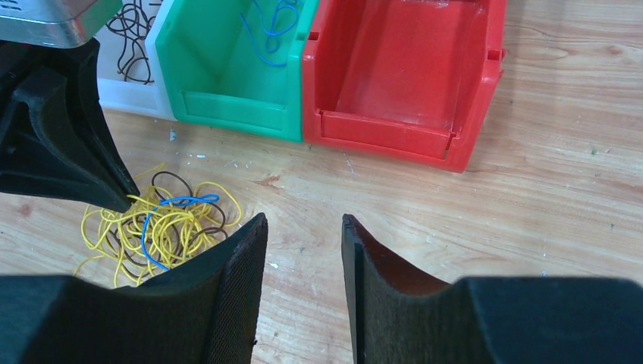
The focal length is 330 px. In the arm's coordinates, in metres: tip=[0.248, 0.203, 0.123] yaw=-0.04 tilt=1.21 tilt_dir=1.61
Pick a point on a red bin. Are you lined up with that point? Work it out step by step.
Red bin: at (402, 68)
Where the gripper would land if lowered vertically: (341, 251)
Gap right in the image ≈ 0.058 m
Gap up in the image ≈ 0.155 m
Image right, in the arm's axes = (cos(yaw), sin(yaw)) = (cos(-0.04), sin(-0.04)) = (0.999, -0.040)
Image up, in the arm's axes = (-sin(yaw), cos(yaw)) = (0.040, 0.999)
Move = gap right · image right + gap up · image up = 0.058 · (0.999, -0.040) + 0.155 · (0.040, 0.999) = (0.064, 0.153) m
Target = tip + move = (0.248, 0.203) + (0.064, 0.153) = (0.312, 0.356) m
Distance to move = √(0.064² + 0.153²) = 0.166 m
Lined up (within 0.02 m)? 0.166 ≥ 0.02, so no
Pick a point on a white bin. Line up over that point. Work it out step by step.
White bin: at (133, 91)
Where the gripper would land if lowered vertically: (341, 251)
Gap right in the image ≈ -0.178 m
Gap up in the image ≈ 0.138 m
Image right, in the arm's axes = (cos(yaw), sin(yaw)) = (cos(-0.04), sin(-0.04)) = (0.999, -0.040)
Image up, in the arm's axes = (-sin(yaw), cos(yaw)) = (0.040, 0.999)
Move = gap right · image right + gap up · image up = -0.178 · (0.999, -0.040) + 0.138 · (0.040, 0.999) = (-0.172, 0.145) m
Target = tip + move = (0.248, 0.203) + (-0.172, 0.145) = (0.076, 0.348) m
Distance to move = √((-0.172)² + 0.145²) = 0.225 m
Lined up to begin with (within 0.02 m)? 0.225 ≥ 0.02, so no
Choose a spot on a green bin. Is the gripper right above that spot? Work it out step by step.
Green bin: at (227, 61)
Where the gripper would land if lowered vertically: (341, 251)
Gap right in the image ≈ -0.110 m
Gap up in the image ≈ 0.188 m
Image right, in the arm's axes = (cos(yaw), sin(yaw)) = (cos(-0.04), sin(-0.04)) = (0.999, -0.040)
Image up, in the arm's axes = (-sin(yaw), cos(yaw)) = (0.040, 0.999)
Move = gap right · image right + gap up · image up = -0.110 · (0.999, -0.040) + 0.188 · (0.040, 0.999) = (-0.102, 0.192) m
Target = tip + move = (0.248, 0.203) + (-0.102, 0.192) = (0.146, 0.395) m
Distance to move = √((-0.102)² + 0.192²) = 0.217 m
Lined up (within 0.02 m)? 0.217 ≥ 0.02, so no
